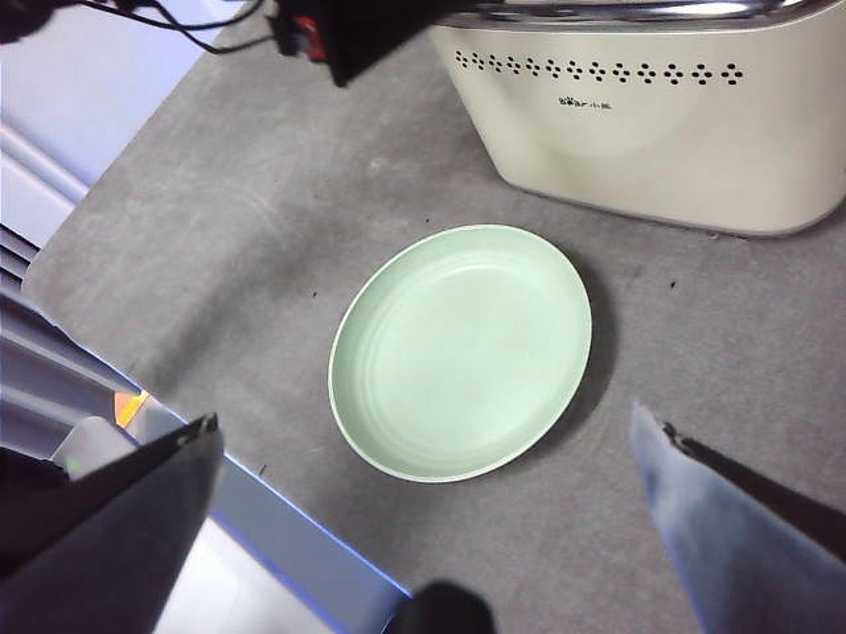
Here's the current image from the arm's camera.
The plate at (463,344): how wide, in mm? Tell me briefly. The plate at (463,344) is approximately 196 millimetres in width.
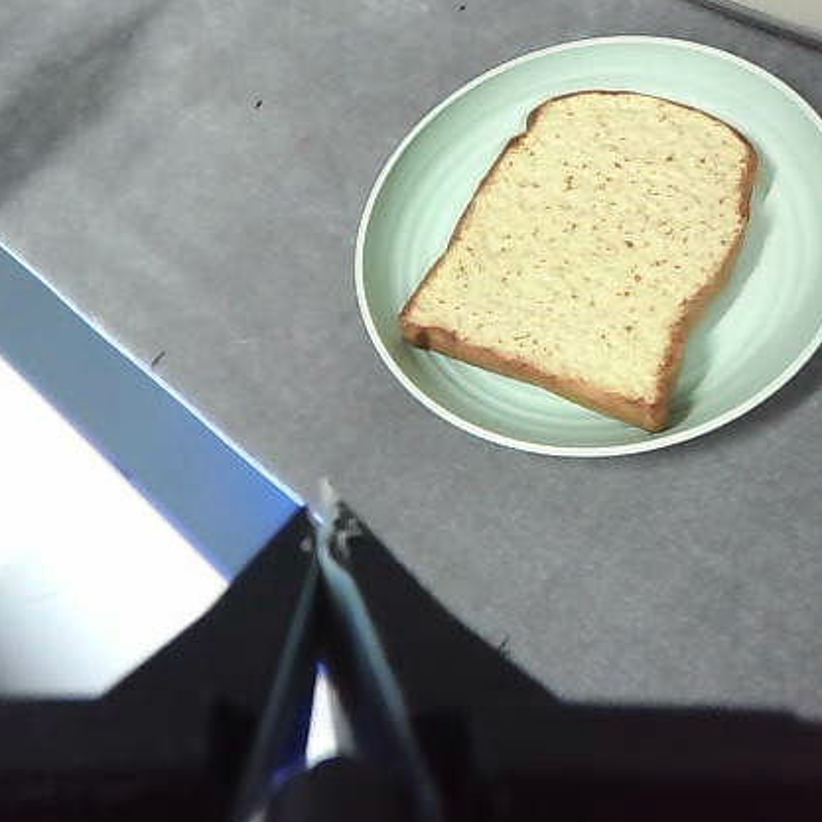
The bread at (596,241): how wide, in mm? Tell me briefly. The bread at (596,241) is approximately 110 millimetres in width.
